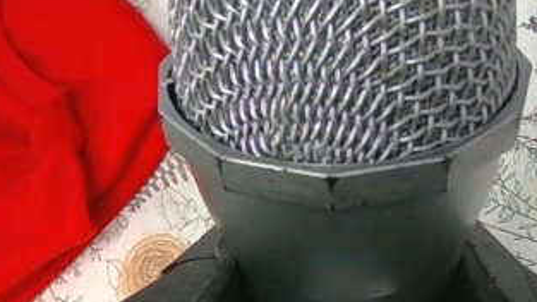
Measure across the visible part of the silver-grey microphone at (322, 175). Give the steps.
Actual size: about 3.9 cm
Opposite edges: (195, 167), (489, 187)
Size in pixels = sqrt((489 - 195)^2 + (187 - 167)^2) = 295 px
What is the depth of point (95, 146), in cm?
37.1
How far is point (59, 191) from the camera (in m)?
0.353
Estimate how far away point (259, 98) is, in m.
0.089
